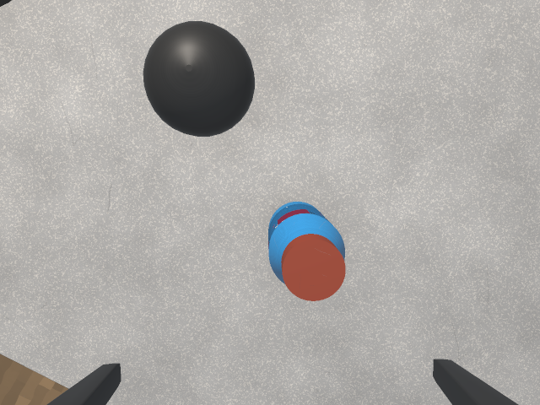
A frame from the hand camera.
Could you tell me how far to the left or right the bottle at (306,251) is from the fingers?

About 0.6 in to the right.

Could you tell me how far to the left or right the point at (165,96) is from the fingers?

About 2.3 in to the left.

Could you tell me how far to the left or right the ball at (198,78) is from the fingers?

About 1.6 in to the left.

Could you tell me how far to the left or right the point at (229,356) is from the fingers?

About 1.3 in to the left.

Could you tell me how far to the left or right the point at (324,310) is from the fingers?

About 1.5 in to the right.

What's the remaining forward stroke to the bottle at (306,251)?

Still 3.3 in.

